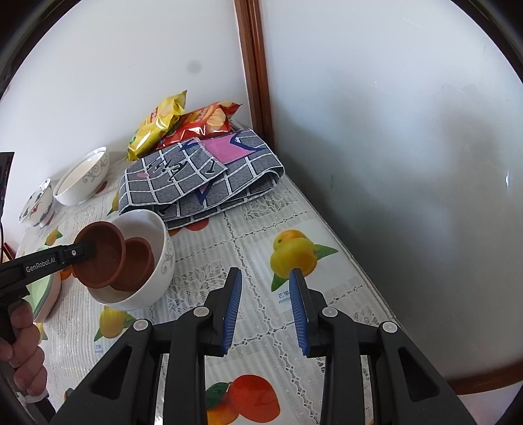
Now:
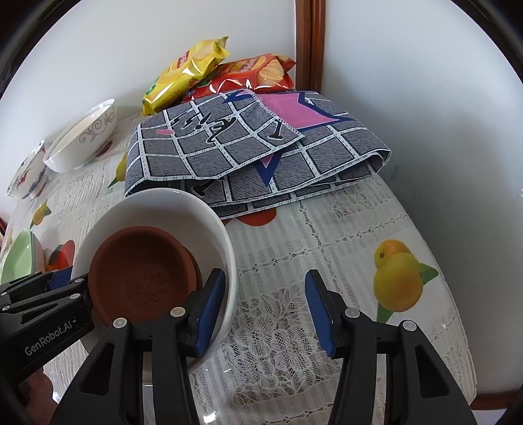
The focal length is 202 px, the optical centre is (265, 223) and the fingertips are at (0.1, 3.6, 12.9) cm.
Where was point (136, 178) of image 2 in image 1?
[124, 205]
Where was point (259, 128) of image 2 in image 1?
[201, 167]
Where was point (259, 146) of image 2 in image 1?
[198, 180]
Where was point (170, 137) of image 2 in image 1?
[146, 178]
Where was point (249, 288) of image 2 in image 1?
[188, 266]
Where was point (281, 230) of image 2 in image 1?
[210, 231]
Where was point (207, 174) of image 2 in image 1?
[165, 201]
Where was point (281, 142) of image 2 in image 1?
[212, 175]
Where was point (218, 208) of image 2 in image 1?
[172, 221]
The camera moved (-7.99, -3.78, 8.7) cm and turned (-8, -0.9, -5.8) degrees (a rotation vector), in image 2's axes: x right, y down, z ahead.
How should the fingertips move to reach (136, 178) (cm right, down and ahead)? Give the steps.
In image 1: (124, 205)
Lens distortion: too large to triangulate
Depth by eye ≈ 12.5 cm
Right of the camera ≈ -9.6 cm
Down from the camera ≈ -3.3 cm
From the fingertips = (right, down, depth) - fingertips = (-9.6, -3.3, 12.5) - (0.1, 3.6, 12.9) = (-9.7, -6.9, -0.4) cm
Is that point where the fingertips would close? no
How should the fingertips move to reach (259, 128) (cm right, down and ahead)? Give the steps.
In image 1: (201, 167)
Lens distortion: too large to triangulate
Depth by eye ≈ 20.1 cm
Right of the camera ≈ -0.6 cm
Down from the camera ≈ -10.1 cm
From the fingertips = (right, down, depth) - fingertips = (-0.6, -10.1, 20.1) - (0.1, 3.6, 12.9) = (-0.7, -13.7, 7.2) cm
Is that point where the fingertips would close? no
